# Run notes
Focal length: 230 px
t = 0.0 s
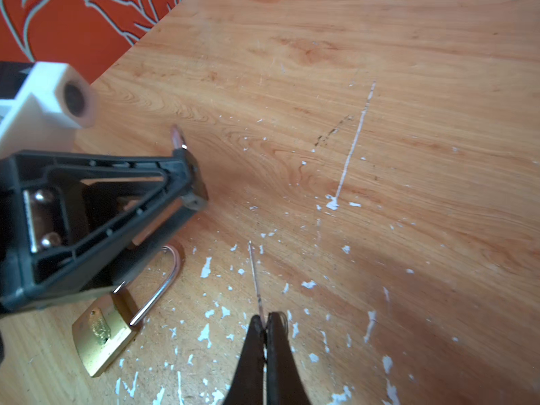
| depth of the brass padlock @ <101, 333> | 0.210 m |
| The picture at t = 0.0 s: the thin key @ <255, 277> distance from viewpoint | 0.215 m |
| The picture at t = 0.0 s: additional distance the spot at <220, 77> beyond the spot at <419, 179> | 0.151 m |
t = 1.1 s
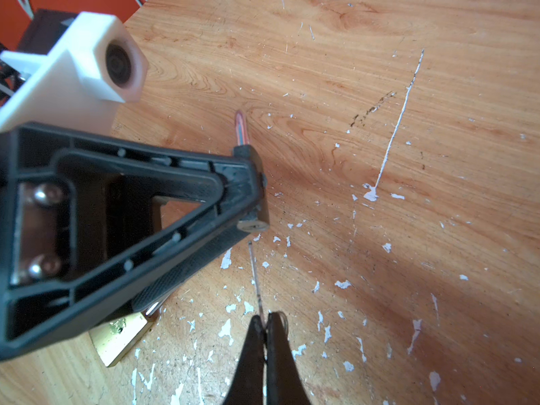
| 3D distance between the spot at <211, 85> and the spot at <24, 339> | 0.313 m |
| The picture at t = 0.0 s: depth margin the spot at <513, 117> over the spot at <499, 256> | 0.046 m |
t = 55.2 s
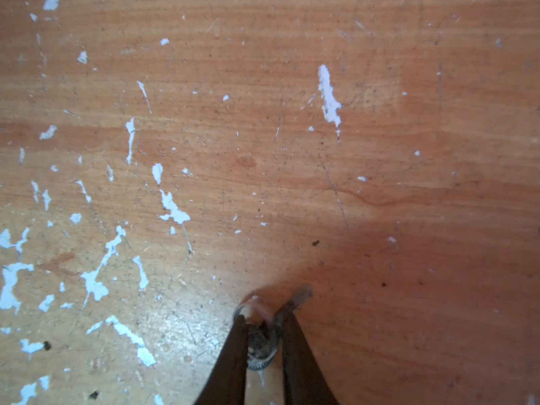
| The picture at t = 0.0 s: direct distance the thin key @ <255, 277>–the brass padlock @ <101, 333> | 0.149 m |
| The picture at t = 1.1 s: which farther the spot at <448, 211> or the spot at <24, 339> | the spot at <448, 211> |
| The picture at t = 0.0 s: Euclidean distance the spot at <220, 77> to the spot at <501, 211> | 0.384 m |
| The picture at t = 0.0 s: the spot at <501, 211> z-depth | 0.193 m |
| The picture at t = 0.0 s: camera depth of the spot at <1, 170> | 0.101 m |
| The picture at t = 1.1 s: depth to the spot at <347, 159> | 0.220 m |
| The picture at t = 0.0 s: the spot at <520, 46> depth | 0.260 m |
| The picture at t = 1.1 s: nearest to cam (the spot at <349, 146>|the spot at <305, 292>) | the spot at <305, 292> |
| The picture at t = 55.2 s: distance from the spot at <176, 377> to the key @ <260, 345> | 0.044 m |
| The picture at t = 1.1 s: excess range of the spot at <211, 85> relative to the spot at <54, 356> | 0.097 m |
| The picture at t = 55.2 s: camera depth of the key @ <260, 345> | 0.101 m |
